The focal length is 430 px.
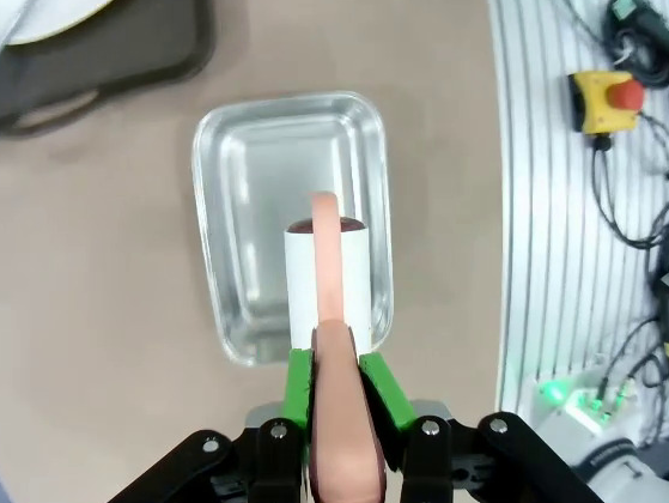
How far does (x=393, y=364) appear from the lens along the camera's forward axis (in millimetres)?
383

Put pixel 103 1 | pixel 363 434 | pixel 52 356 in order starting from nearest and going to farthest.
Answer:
pixel 363 434 → pixel 103 1 → pixel 52 356

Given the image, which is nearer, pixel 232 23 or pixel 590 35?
pixel 232 23

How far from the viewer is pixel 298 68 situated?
0.319 m

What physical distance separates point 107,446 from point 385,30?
0.467 m

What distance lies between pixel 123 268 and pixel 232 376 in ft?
0.438

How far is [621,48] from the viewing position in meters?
0.463

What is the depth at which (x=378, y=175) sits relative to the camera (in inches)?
11.56

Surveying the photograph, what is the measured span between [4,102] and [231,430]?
14.57 inches

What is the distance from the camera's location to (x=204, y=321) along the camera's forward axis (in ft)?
1.162

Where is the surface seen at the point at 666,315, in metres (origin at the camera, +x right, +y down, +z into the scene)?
(0.528, 0.099, 0.546)

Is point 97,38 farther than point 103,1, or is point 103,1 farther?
point 97,38

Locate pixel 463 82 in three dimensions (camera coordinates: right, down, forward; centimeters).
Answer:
(10.8, -14.2, 33.4)

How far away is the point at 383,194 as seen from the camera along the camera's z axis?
0.291m

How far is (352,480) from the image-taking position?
9.9cm

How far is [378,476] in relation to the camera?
0.335 ft

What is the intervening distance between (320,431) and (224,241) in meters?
0.204

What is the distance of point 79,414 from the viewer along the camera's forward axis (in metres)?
0.360

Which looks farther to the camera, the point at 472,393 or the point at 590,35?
the point at 590,35

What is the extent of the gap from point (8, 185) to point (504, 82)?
0.550m

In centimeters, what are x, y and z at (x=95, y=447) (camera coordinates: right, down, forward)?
(-24.7, 20.0, 36.9)

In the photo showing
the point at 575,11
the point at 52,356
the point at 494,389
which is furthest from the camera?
the point at 575,11

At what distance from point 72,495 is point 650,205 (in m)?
0.875
